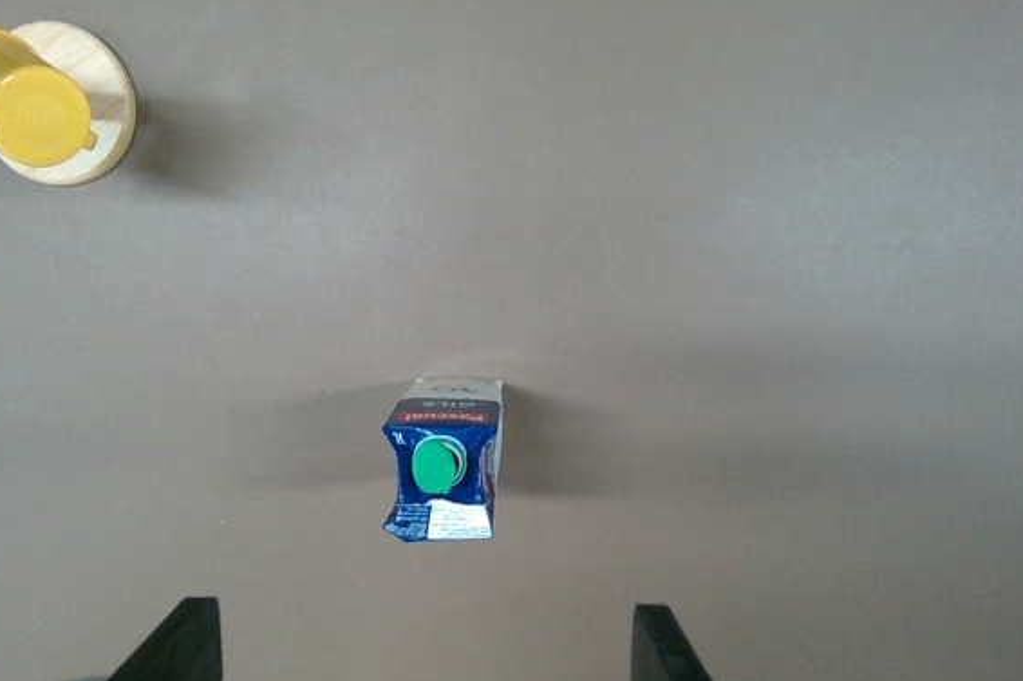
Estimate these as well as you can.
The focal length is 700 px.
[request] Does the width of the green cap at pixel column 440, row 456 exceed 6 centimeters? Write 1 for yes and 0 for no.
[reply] 0
